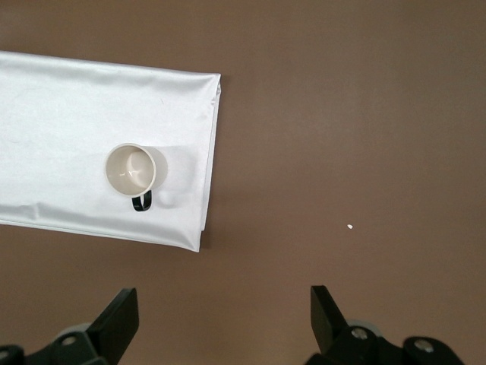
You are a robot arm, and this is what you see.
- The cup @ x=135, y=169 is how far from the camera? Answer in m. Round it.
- Roughly 0.59 m.
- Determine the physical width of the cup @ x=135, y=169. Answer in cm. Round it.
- Roughly 10 cm.
